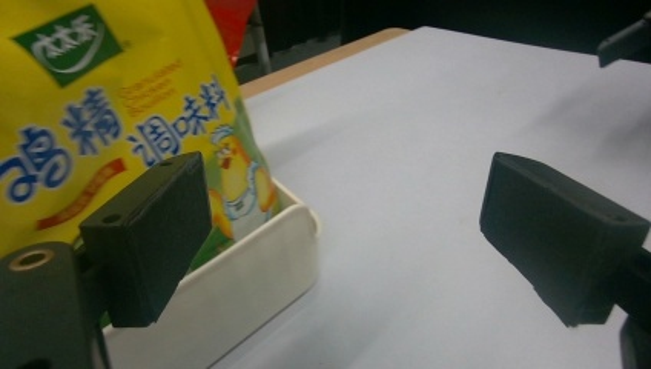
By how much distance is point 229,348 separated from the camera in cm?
19.8

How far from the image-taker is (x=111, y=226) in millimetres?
63

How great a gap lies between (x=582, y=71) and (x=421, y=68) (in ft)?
0.740

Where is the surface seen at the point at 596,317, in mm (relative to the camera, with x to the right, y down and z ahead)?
(56, 27, 68)

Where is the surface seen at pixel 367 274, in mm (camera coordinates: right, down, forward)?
(30, 64, 239)

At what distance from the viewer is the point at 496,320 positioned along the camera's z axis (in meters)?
0.208

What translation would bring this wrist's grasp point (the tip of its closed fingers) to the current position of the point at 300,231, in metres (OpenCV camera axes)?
(-0.020, 0.032, 0.088)

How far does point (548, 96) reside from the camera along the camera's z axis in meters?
0.426

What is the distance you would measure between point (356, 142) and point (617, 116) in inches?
11.93

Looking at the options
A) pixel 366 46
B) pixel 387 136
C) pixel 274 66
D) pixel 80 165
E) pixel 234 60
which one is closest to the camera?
pixel 80 165

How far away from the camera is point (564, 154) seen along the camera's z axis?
33.2 centimetres

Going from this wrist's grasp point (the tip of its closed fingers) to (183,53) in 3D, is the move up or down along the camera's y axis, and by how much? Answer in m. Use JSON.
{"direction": "up", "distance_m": 0.058}

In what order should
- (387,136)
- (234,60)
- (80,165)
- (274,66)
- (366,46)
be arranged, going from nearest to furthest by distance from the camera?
(80,165), (234,60), (387,136), (366,46), (274,66)

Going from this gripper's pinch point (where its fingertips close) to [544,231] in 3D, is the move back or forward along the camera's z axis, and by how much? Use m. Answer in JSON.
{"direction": "back", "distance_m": 0.032}

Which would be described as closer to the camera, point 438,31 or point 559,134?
point 559,134

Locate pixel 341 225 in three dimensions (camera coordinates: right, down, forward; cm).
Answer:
(1.3, 3.3, 27.7)

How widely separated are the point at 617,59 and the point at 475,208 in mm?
211

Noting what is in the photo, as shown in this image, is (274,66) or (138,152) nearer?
(138,152)

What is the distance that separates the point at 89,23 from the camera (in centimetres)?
13.0

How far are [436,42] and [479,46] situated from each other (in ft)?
0.250

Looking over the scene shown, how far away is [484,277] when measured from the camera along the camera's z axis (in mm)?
231

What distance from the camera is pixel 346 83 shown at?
1.623 feet

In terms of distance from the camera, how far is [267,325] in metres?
0.213

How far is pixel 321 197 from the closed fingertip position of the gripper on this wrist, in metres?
0.198

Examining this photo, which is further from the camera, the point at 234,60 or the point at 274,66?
the point at 274,66

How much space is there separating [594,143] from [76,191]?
43.7 cm

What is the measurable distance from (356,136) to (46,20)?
294mm
